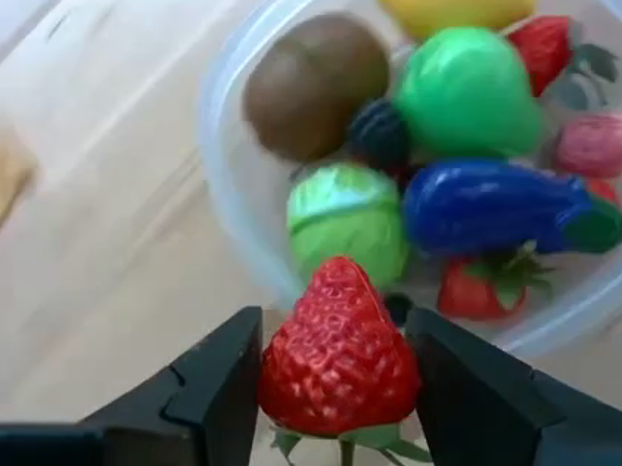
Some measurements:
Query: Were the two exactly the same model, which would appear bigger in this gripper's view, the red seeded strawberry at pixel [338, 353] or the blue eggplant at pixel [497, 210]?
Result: The red seeded strawberry
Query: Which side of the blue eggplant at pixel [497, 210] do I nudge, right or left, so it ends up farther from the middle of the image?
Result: Left
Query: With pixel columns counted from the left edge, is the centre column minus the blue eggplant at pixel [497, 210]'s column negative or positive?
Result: Negative
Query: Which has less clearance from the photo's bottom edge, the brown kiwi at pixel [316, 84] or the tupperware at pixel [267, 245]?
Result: The tupperware
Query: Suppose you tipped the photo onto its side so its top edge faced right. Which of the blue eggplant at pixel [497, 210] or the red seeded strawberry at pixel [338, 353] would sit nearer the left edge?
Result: The red seeded strawberry
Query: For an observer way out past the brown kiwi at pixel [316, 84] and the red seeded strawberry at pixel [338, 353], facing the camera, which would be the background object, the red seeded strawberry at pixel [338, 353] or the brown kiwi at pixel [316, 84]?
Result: The red seeded strawberry
